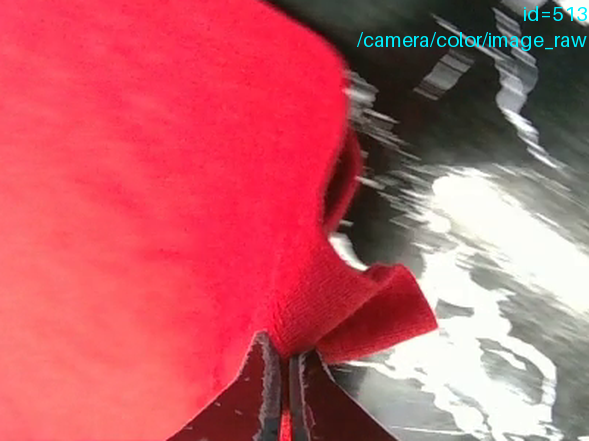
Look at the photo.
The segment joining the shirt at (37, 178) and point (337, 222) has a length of 144 mm.
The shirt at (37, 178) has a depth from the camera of 258 mm.
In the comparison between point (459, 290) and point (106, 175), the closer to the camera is point (459, 290).
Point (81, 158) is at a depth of 239 mm.
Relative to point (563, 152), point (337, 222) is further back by 40 mm.
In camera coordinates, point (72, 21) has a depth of 209 mm.
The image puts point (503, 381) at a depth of 199 mm.
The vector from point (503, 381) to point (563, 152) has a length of 86 mm.
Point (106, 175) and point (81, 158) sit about 13 mm from each other.
